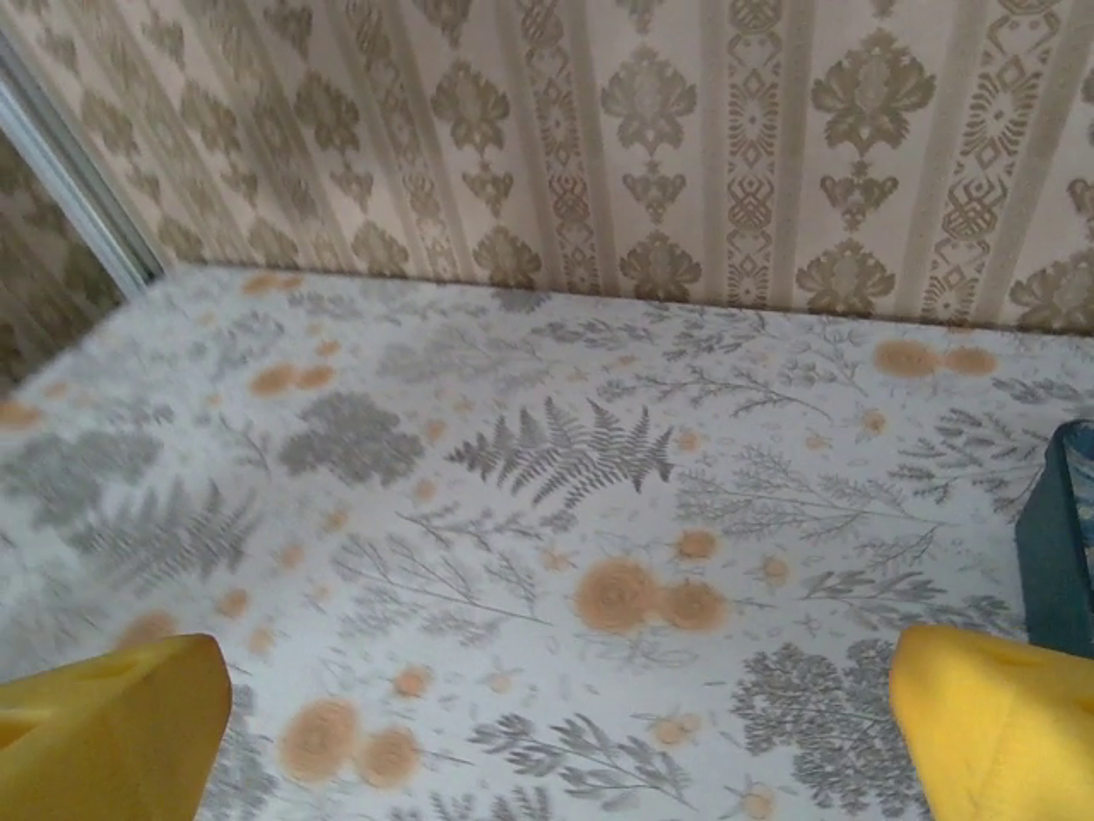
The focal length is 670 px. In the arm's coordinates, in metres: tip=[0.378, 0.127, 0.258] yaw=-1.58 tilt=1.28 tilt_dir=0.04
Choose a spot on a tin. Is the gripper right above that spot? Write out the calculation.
Tin: at (1060, 532)
Spot straight below the gripper: below the image
Offset right in the image: about 0.195 m
Offset up in the image: about 0.131 m
Image right, in the arm's axes = (cos(yaw), sin(yaw)) = (cos(-1.58), sin(-1.58)) = (-0.009, -1.000)
Image up, in the arm's axes = (-sin(yaw), cos(yaw)) = (1.000, -0.009)
Move = offset right * image right + offset up * image up = 0.195 * (-0.009, -1.000) + 0.131 * (1.000, -0.009) = (0.129, -0.196) m
Goal = tip + move = (0.378, 0.127) + (0.129, -0.196) = (0.507, -0.069) m
Length of the move = sqrt(0.129^2 + (-0.196)^2) = 0.235 m
Lined up (within 0.02 m)? 0.235 >= 0.02, so no
